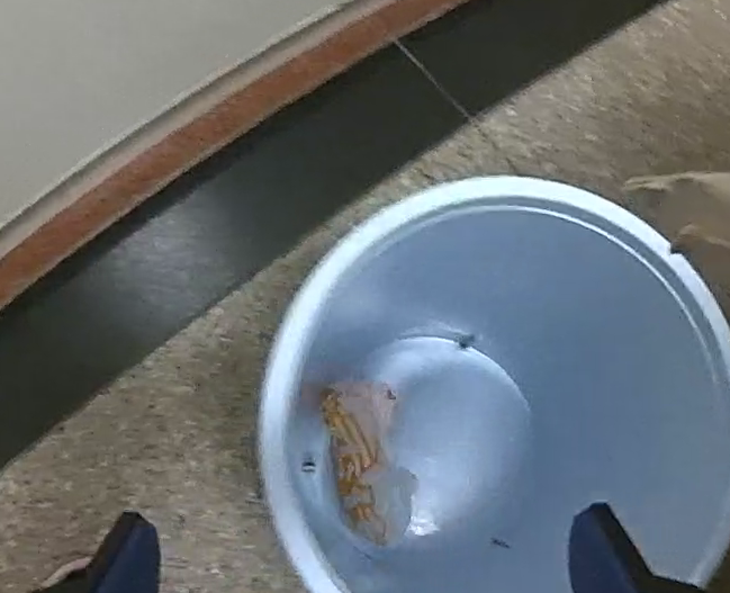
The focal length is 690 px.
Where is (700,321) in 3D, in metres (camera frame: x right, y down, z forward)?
(0.173, 0.011, 0.329)

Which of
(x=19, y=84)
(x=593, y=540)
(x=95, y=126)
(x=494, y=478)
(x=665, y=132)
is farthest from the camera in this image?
(x=665, y=132)

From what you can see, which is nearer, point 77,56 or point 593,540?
point 593,540

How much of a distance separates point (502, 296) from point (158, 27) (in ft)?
0.95

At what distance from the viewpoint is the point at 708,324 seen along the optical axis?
325 millimetres

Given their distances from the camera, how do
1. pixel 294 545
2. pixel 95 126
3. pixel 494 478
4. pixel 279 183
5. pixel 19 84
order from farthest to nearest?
pixel 279 183 → pixel 494 478 → pixel 95 126 → pixel 19 84 → pixel 294 545

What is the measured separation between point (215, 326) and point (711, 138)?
1.779ft

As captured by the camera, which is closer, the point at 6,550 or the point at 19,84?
the point at 19,84

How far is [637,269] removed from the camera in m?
0.34

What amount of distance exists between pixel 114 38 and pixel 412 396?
330mm

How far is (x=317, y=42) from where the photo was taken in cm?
60.8

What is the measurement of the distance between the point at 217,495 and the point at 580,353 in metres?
0.30

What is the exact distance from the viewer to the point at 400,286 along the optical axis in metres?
0.40

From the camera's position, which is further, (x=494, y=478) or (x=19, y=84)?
(x=494, y=478)

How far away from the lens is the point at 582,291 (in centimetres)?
39.4

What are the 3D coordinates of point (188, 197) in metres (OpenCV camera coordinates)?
(-0.152, -0.087, 0.585)

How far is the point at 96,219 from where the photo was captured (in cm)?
56.4

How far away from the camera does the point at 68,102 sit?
425 millimetres

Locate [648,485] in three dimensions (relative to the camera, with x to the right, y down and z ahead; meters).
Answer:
(0.167, 0.109, 0.372)

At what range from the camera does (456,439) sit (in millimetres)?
514

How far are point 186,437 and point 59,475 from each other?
0.368 ft

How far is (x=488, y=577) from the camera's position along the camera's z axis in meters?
0.43

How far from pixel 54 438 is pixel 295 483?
0.32m
